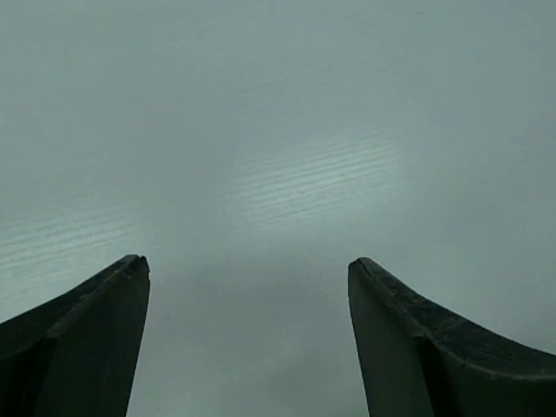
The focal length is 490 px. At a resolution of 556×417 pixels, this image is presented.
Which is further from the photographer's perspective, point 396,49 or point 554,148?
point 554,148

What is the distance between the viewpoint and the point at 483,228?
15.15 inches

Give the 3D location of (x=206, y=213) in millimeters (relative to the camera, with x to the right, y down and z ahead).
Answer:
(-48, 3, 329)

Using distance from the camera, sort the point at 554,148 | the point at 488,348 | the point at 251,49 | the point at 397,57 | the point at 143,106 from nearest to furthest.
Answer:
1. the point at 488,348
2. the point at 143,106
3. the point at 251,49
4. the point at 397,57
5. the point at 554,148

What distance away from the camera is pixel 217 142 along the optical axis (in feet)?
1.104

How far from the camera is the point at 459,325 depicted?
92 mm

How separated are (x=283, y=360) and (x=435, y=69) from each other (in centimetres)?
25.1

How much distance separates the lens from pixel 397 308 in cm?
10.0

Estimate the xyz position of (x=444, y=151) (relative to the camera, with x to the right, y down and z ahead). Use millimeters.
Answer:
(129, -44, 384)

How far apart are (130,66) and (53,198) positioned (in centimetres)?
10.1

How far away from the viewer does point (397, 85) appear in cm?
38.0

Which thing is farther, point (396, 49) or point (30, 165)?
point (396, 49)

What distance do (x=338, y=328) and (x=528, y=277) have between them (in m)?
0.165

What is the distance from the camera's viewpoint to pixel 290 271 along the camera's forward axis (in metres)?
0.340

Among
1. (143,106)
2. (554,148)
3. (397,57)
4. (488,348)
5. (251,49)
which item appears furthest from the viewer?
(554,148)

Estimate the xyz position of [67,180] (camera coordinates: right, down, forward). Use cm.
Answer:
(-13.3, -1.7, 30.8)

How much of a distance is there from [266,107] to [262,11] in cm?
7.2

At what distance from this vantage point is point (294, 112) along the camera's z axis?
1.162 feet

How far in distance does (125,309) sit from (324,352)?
0.777 ft

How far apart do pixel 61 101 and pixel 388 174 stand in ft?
0.763

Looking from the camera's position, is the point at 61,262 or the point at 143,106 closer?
the point at 61,262

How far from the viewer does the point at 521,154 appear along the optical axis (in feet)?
1.323

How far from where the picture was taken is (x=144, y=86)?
0.328 meters
